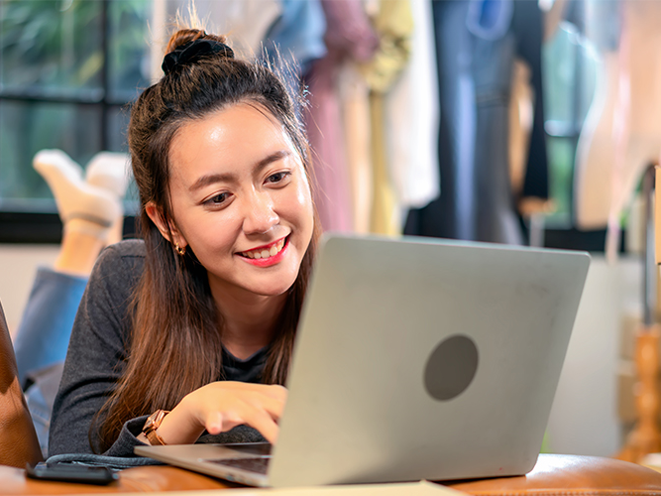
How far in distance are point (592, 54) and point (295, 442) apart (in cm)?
252

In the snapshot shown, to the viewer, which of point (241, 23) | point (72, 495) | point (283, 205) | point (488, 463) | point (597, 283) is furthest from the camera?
point (597, 283)

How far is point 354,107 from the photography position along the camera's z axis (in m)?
2.31

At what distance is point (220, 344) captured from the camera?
1.12 meters

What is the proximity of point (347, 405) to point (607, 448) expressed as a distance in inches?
107

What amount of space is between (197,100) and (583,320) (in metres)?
2.33

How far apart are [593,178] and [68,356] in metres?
1.64

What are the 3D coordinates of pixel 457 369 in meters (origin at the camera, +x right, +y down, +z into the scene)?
(0.11, 0.11, 0.67)

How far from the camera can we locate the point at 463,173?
2.42m

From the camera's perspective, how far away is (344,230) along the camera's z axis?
2.30 meters

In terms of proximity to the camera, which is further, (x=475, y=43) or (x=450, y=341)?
(x=475, y=43)

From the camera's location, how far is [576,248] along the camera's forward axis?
10.1ft

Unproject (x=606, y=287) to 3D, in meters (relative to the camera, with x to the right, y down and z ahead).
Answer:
(1.09, 0.15, 3.01)

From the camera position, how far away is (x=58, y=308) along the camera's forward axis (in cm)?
157

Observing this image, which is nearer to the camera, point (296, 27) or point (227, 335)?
point (227, 335)

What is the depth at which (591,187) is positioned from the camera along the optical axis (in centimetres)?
222

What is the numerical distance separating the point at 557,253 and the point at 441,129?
1.80 m

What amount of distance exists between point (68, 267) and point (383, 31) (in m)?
1.17

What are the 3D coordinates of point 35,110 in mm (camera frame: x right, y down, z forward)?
(-963, -448, 2490)

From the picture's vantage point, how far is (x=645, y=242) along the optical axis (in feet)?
7.86

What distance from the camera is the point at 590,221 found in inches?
88.0

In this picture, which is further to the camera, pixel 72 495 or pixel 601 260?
pixel 601 260

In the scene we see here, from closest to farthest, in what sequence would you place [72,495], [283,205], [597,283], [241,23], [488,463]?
[72,495], [488,463], [283,205], [241,23], [597,283]
